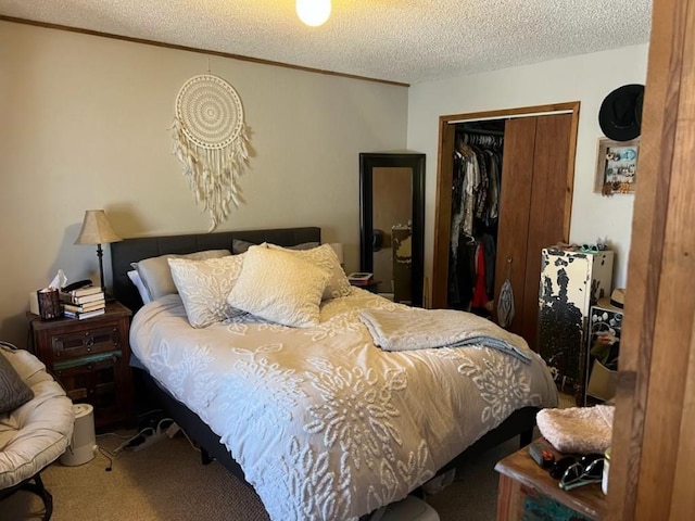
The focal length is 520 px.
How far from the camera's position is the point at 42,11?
8.85 ft

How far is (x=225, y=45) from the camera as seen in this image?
11.0 feet

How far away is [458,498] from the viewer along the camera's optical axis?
241cm

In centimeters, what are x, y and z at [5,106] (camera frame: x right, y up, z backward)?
(-187, 84, -286)

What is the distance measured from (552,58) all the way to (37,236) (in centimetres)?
353

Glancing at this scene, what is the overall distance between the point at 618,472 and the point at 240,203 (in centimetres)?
328

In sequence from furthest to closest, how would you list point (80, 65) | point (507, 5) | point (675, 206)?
point (80, 65)
point (507, 5)
point (675, 206)

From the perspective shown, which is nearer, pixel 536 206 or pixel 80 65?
pixel 80 65

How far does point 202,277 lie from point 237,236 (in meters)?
0.86

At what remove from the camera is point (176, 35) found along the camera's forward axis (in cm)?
313

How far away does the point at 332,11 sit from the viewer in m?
2.66

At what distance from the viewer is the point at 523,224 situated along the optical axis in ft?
13.6

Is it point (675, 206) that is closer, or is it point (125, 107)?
point (675, 206)

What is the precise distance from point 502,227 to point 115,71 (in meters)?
3.06

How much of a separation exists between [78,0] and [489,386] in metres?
2.65

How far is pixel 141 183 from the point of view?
3.36m

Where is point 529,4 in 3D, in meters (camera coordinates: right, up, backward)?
(0.88, 1.24, -2.53)

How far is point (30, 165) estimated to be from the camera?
2963 mm

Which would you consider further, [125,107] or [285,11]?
[125,107]

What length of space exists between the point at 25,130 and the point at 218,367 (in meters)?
1.86

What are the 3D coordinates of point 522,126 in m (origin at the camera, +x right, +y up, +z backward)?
(1.36, 1.04, -4.05)

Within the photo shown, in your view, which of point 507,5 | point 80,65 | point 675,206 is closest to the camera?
point 675,206

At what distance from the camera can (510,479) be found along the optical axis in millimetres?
1280
